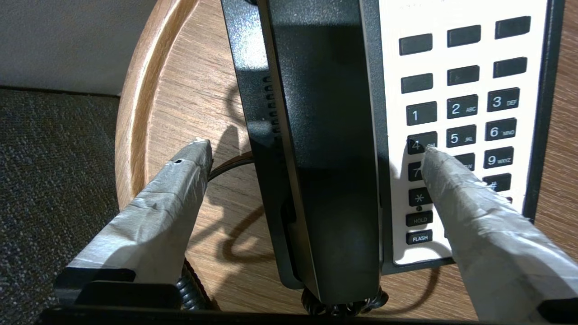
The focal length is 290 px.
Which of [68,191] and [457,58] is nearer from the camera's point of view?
[457,58]

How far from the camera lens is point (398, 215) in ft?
0.518

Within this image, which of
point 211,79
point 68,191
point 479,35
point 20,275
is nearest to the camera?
point 479,35

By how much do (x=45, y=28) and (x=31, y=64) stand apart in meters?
0.075

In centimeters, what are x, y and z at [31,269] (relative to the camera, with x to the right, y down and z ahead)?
(-27.0, 10.7, 30.6)

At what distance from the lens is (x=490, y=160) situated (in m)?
0.146

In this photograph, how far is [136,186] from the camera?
7.75 inches

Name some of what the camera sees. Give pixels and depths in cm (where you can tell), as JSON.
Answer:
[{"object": "keys", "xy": [461, 136], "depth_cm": 14.2}, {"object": "phone handset", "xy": [330, 157]}]

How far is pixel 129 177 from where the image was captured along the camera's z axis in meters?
0.195

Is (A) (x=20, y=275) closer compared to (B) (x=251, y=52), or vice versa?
(B) (x=251, y=52)

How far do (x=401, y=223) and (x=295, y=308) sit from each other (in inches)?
4.42

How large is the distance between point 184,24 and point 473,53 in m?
0.161

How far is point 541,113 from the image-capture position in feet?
0.456

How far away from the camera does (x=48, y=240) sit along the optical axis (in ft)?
1.115

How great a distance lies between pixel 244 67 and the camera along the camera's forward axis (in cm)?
13.6

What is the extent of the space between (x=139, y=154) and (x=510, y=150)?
0.705 feet

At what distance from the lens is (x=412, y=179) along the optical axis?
15.0cm

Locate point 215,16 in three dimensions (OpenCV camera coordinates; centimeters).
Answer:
(-4.6, -9.2, 18.1)
